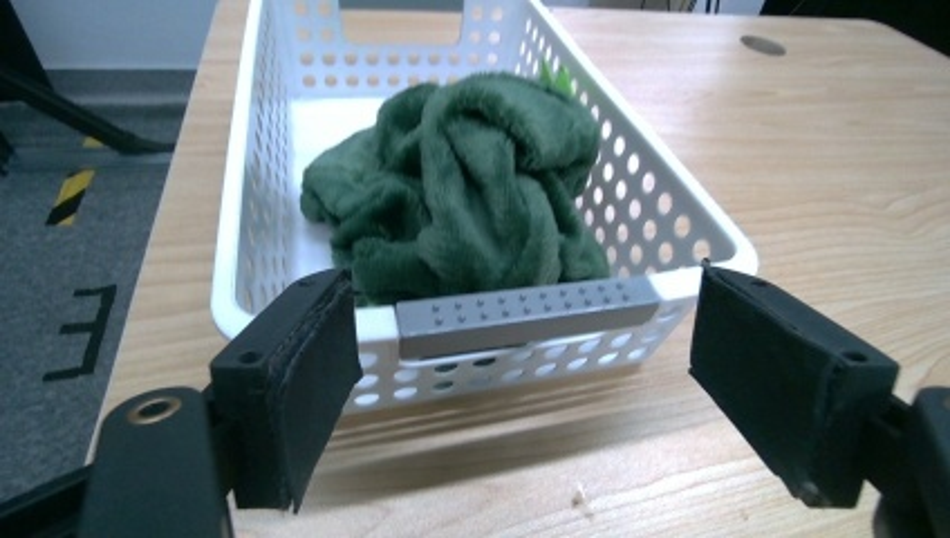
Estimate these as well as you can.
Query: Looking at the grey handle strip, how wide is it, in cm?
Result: 1.7 centimeters
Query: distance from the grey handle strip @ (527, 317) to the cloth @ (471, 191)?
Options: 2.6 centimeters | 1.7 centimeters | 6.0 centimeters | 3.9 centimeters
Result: 6.0 centimeters
